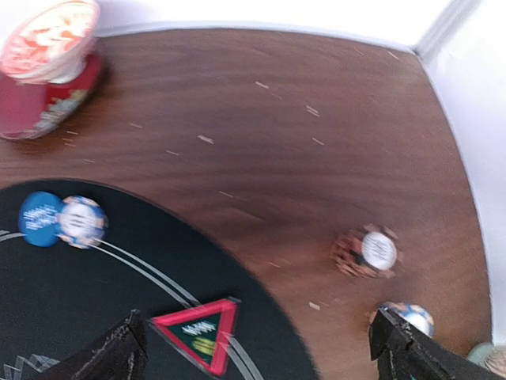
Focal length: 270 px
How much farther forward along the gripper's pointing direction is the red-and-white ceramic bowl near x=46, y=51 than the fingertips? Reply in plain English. The along-axis distance from the fingertips to the red-and-white ceramic bowl works out to 0.195 m.
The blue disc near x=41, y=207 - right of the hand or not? no
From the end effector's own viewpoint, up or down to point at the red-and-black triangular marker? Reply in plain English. To face the red-and-black triangular marker head-on, the arm should shift in its camera frame down.
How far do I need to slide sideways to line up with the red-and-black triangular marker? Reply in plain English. The left/right displacement of the red-and-black triangular marker relative to the tool tip is 0.045 m left.
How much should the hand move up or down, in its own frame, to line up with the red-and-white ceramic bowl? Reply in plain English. Seen from the wrist camera, the red-and-white ceramic bowl sits off the gripper axis vertically, at 0.146 m up.
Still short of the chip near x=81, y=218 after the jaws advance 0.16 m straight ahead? no
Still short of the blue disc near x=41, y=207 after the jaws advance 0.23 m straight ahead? no
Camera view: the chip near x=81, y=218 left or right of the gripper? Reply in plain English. With the gripper as reference, the chip near x=81, y=218 sits to the left.
